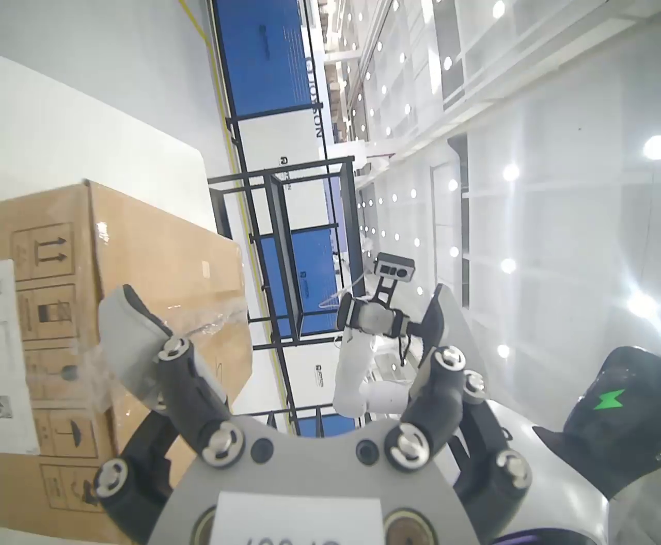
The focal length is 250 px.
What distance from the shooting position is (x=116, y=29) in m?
1.160

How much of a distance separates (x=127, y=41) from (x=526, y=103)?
4.415 m

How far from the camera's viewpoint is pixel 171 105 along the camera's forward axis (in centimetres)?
166.4

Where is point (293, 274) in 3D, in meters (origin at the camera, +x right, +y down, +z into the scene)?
(-0.119, -0.010, 1.328)

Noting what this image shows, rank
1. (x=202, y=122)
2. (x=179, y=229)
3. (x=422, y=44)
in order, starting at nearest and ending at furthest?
(x=179, y=229), (x=202, y=122), (x=422, y=44)

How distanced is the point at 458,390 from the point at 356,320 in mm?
339

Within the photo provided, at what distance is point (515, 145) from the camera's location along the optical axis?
10.999ft

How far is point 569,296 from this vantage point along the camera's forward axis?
2850 mm

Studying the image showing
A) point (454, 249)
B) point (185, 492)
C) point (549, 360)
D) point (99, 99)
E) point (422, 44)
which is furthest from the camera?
point (454, 249)

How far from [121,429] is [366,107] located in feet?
20.954

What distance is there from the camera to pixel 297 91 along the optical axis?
2.757 metres

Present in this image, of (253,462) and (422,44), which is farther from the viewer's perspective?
(422,44)

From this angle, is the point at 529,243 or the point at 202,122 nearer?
the point at 202,122

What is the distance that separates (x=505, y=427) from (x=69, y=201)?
63.7 centimetres

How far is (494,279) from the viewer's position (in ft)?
13.428

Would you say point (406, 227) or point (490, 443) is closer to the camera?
point (490, 443)

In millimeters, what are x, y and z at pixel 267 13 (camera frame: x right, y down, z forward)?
(-548, -2997, 2611)

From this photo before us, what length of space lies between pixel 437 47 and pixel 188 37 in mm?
3582

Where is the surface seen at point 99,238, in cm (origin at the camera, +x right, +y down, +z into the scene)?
(-13.6, -2.4, 14.9)

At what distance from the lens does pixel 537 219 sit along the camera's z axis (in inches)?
126.17

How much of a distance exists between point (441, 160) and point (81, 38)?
5.191 metres

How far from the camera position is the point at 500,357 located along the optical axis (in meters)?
4.018

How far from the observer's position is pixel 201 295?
28.2 cm
